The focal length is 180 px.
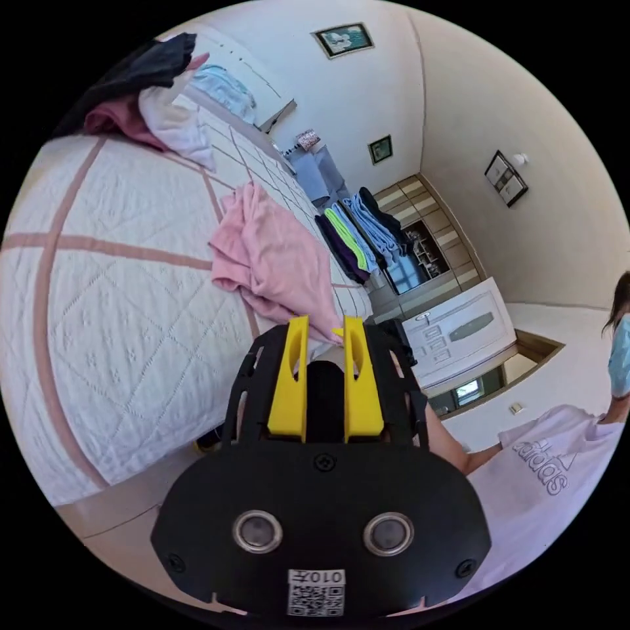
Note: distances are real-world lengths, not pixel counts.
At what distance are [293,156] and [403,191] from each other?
8.153ft

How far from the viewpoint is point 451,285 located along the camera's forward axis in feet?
9.331

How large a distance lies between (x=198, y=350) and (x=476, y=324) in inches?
94.54

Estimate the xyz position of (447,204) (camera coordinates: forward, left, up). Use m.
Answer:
(2.497, -2.457, 2.162)

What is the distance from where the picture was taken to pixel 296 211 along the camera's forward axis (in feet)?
1.895

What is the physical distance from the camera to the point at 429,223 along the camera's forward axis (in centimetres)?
284.1

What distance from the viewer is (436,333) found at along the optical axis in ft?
5.990

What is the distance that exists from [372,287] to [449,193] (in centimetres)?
233.2

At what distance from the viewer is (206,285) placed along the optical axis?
0.141m

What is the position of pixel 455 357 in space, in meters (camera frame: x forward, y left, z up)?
(1.716, -1.585, -0.427)

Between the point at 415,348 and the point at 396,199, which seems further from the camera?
the point at 396,199

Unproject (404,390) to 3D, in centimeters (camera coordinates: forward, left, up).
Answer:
(7.3, -3.9, -3.1)

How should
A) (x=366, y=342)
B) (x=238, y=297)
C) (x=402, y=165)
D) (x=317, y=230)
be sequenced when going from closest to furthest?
(x=366, y=342) → (x=238, y=297) → (x=317, y=230) → (x=402, y=165)

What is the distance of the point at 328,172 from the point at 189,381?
260.3 centimetres

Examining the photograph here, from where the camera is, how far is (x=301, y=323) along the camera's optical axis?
0.114 metres

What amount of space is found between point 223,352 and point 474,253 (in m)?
3.968

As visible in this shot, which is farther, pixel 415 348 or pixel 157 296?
pixel 415 348

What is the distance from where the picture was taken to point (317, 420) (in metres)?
0.285

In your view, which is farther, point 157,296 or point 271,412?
point 157,296

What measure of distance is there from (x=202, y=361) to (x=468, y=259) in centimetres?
406.1

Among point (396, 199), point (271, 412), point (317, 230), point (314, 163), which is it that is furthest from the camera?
point (396, 199)

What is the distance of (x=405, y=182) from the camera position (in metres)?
2.845

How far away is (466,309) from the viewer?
1.654m
